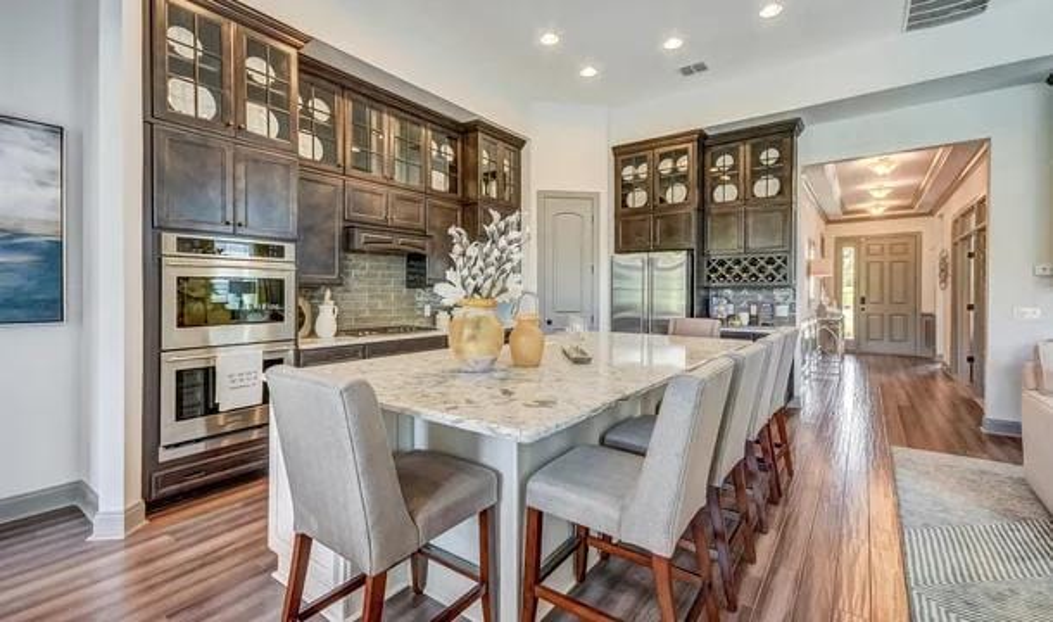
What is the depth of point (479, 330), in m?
2.027
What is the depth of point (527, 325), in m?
2.303
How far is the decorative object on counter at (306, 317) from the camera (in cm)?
401.6
